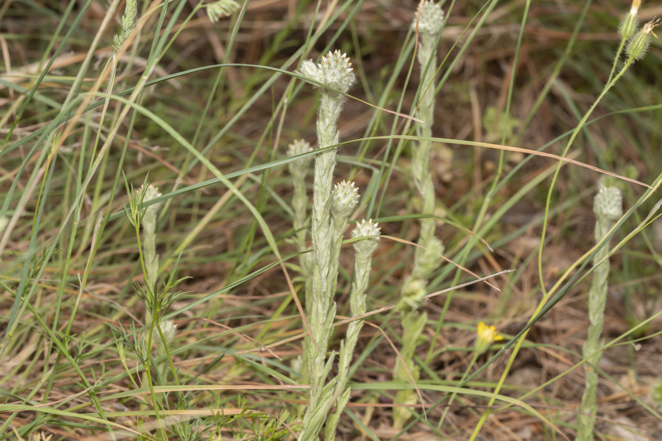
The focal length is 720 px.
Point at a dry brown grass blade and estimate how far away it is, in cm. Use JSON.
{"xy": [505, 148], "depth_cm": 18.4}
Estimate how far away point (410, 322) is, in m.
0.213
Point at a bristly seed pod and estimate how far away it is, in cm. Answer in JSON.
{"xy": [641, 41], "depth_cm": 18.3}
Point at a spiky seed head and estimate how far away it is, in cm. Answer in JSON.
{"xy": [330, 71], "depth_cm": 16.3}
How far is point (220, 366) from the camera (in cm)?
22.7
